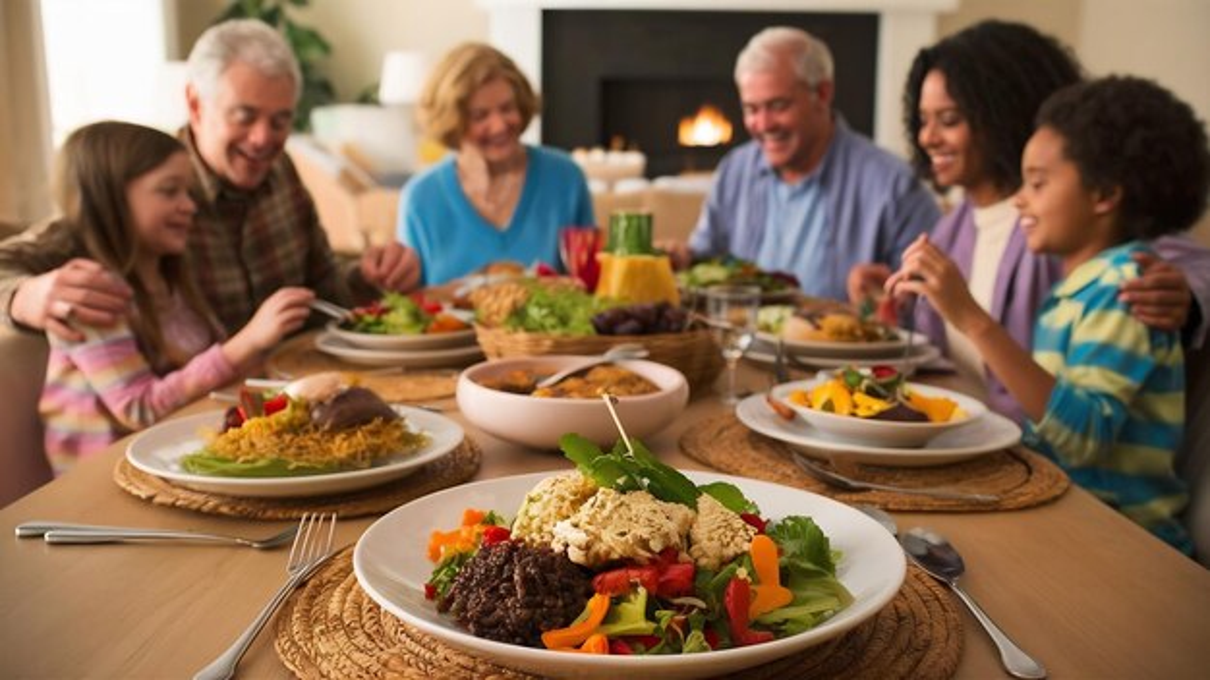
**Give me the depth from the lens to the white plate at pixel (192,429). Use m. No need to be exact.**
1.5

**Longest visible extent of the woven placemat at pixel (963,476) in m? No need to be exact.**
0.3

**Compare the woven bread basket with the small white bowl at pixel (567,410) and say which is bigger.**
woven bread basket

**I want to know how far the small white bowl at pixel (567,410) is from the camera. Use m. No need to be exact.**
1.5

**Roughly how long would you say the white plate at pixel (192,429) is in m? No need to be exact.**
0.3

